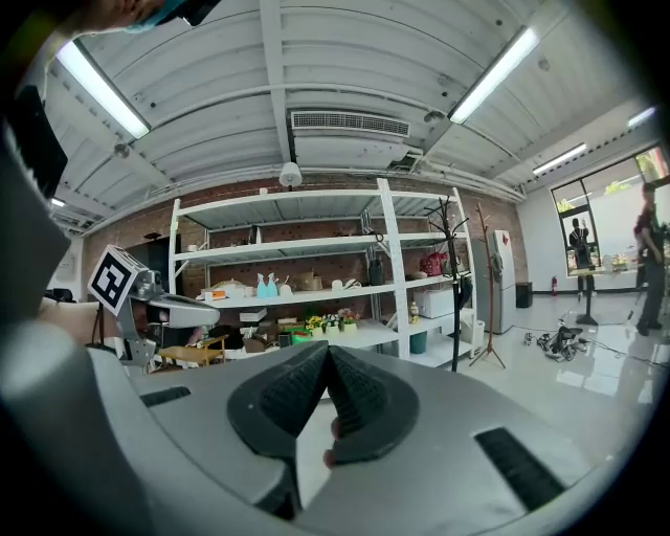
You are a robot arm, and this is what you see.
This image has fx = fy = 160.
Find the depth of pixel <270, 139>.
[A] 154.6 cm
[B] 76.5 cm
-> A
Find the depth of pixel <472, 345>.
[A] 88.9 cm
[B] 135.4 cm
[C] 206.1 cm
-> B
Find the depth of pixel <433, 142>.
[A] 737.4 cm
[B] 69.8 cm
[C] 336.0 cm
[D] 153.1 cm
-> D
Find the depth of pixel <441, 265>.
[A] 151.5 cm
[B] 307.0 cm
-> A
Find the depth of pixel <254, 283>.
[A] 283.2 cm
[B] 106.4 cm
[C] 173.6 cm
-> C
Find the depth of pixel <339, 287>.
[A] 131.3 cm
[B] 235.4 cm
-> A
